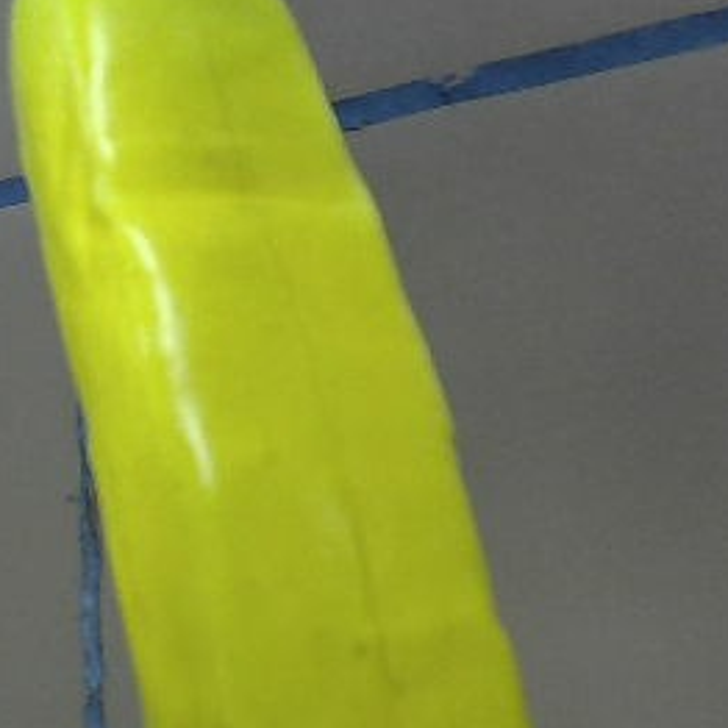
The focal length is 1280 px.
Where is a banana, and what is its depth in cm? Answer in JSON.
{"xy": [323, 651], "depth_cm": 12.0}
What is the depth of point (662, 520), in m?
0.335
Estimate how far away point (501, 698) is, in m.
0.125
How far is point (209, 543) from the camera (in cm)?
12.2
